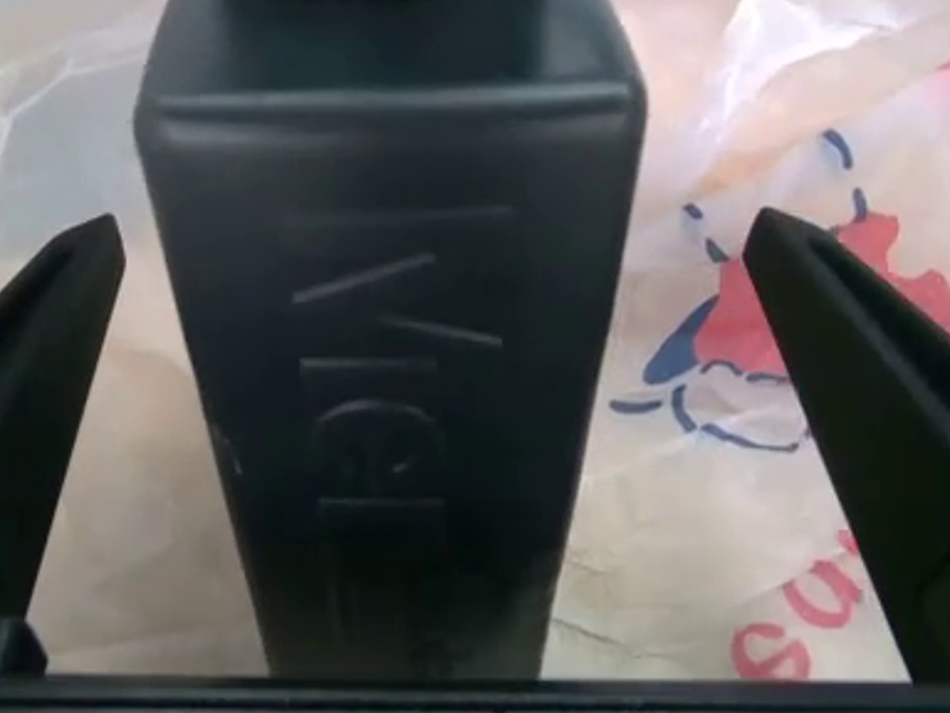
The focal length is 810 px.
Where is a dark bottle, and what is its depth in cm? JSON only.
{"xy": [392, 107], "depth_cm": 5.5}
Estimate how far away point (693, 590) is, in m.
0.120
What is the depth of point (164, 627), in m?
0.114
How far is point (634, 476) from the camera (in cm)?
13.6
